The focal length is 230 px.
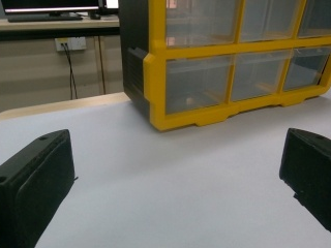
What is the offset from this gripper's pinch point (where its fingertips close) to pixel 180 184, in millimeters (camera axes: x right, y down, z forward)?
(12, 59, 133)

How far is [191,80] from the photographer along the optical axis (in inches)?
13.14

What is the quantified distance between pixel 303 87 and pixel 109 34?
43.43 inches

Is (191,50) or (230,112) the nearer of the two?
(191,50)

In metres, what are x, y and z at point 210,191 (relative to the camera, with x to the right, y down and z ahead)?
(0.047, 0.071, 0.238)

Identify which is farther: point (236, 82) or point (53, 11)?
point (53, 11)

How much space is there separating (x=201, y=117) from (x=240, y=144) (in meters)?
0.072

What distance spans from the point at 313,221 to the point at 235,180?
0.252ft

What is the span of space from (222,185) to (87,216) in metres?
0.143

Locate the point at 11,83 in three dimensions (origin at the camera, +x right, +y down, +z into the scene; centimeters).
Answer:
(-84.0, -22.2, 117.1)

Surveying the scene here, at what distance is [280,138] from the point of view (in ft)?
1.105

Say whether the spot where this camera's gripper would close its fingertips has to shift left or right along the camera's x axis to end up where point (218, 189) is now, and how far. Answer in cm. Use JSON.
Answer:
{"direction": "right", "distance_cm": 5.3}

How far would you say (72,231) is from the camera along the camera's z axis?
0.190m

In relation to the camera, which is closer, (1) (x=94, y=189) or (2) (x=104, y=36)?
(1) (x=94, y=189)

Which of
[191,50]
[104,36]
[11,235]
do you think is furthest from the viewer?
[104,36]

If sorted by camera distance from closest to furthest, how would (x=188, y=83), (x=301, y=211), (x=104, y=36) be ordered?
1. (x=301, y=211)
2. (x=188, y=83)
3. (x=104, y=36)

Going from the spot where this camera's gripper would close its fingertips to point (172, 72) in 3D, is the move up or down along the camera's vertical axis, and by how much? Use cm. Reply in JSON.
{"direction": "up", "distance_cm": 7.4}

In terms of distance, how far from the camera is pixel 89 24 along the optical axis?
1115mm

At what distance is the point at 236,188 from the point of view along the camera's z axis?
0.244 m

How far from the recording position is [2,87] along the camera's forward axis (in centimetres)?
116.0

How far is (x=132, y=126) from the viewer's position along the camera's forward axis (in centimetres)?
35.2

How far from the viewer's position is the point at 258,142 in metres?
0.326

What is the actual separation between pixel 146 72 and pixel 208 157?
0.441 ft

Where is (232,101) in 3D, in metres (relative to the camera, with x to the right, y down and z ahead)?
(0.112, -0.038, 0.385)

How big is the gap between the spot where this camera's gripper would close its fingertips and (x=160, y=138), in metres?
0.212

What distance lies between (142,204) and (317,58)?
0.431 metres

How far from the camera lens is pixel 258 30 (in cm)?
34.7
